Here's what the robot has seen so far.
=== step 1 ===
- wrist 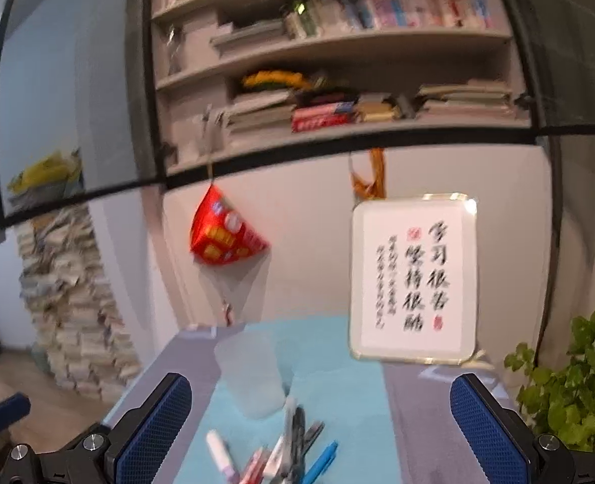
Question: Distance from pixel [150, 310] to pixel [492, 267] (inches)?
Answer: My estimate is 38.6 inches.

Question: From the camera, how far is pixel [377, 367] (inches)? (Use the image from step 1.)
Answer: 16.2 inches.

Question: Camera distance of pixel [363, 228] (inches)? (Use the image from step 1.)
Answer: Depth: 18.7 inches.

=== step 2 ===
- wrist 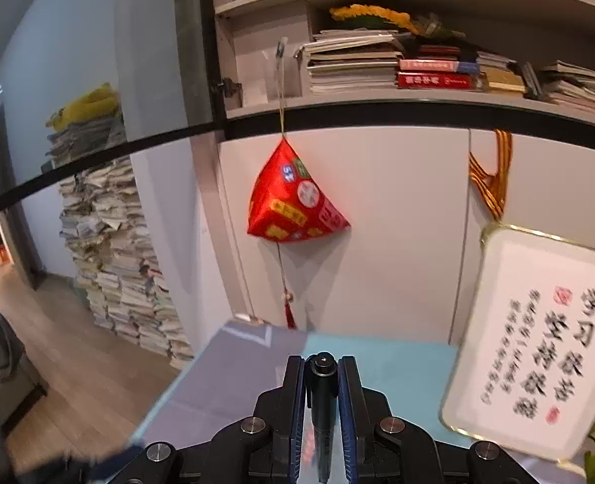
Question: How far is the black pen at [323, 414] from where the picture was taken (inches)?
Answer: It's 4.4 inches away.

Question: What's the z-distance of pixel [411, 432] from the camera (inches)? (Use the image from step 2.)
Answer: Close to 2.6 inches.

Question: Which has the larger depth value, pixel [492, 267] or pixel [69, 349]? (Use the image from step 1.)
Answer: Probably pixel [69, 349].

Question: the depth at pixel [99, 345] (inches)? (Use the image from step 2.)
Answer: I'd estimate 53.4 inches.

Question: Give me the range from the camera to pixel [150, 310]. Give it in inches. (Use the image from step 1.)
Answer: 33.5 inches or so.

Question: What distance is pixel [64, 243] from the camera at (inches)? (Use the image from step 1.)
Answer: That's 38.7 inches.

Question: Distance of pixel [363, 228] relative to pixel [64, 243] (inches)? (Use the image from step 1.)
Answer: About 45.1 inches, straight-line.

